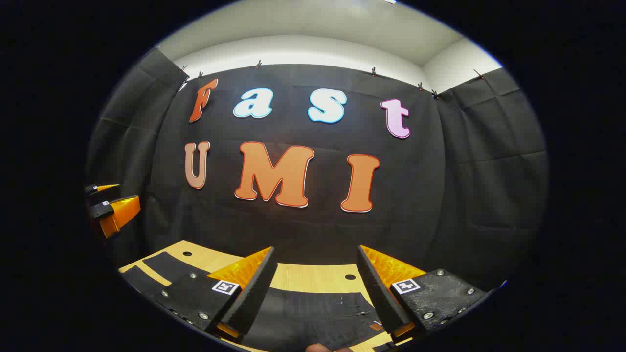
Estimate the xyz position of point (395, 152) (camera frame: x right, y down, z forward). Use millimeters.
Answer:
(414, -165, 704)

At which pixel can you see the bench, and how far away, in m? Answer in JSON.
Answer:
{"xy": [313, 276], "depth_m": 0.621}

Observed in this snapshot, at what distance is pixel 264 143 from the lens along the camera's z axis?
66.0 cm

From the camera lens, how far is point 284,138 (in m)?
0.666

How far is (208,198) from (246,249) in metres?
0.364

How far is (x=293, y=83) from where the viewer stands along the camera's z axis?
0.664m

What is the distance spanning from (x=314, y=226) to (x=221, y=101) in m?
0.888

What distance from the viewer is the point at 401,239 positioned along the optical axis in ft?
2.361

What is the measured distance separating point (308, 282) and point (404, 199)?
2.201 ft

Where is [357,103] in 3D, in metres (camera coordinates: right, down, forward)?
(0.219, -0.448, 0.684)

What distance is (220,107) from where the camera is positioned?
63.3cm

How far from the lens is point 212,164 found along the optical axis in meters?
0.654

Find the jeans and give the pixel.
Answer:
(313,313)

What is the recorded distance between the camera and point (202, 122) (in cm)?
63.0

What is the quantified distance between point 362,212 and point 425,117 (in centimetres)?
75.5

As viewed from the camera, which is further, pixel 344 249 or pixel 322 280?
pixel 344 249

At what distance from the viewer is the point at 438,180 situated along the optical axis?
27.76 inches
